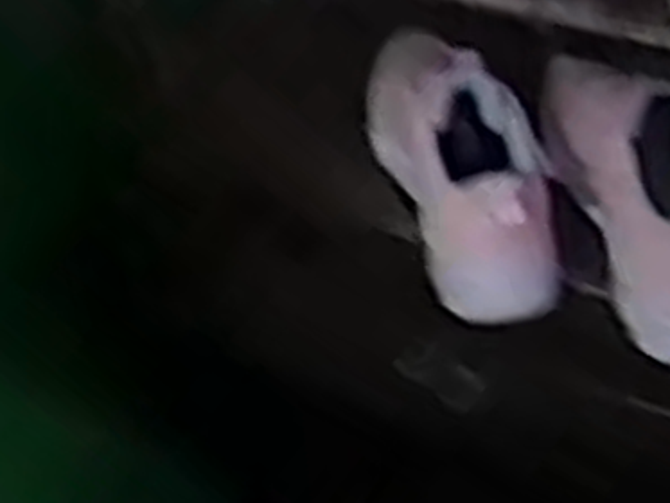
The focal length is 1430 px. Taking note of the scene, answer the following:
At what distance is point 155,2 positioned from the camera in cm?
102.4

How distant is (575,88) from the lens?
0.925 m

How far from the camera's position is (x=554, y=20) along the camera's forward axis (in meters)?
0.767

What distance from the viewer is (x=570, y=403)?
1107 millimetres

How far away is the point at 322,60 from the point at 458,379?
0.290 metres

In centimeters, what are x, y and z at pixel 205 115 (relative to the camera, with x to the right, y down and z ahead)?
(-9.8, -10.3, 109.1)

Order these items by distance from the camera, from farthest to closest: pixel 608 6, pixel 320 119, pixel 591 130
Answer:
pixel 320 119
pixel 591 130
pixel 608 6

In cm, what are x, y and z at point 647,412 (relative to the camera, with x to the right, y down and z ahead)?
(23.6, 12.1, 108.0)

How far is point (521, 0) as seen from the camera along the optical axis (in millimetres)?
776

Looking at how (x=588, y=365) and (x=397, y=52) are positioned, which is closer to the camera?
(x=397, y=52)

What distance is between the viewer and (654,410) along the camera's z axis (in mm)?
1076

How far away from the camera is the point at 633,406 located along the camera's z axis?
108.3 cm

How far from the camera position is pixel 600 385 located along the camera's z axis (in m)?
1.081

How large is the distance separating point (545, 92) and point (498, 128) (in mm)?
64

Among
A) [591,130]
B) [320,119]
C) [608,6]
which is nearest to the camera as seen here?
[608,6]

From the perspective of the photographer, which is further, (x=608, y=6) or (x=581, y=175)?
(x=581, y=175)

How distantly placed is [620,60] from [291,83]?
0.305m

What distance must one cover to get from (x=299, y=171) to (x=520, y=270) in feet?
0.798

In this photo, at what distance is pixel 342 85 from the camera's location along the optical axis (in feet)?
3.309

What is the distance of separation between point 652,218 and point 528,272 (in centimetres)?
8.9

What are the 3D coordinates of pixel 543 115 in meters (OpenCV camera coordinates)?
(0.137, -0.089, 0.937)

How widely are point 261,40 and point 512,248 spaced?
26.3 cm

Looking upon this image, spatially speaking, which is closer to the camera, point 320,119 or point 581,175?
point 581,175
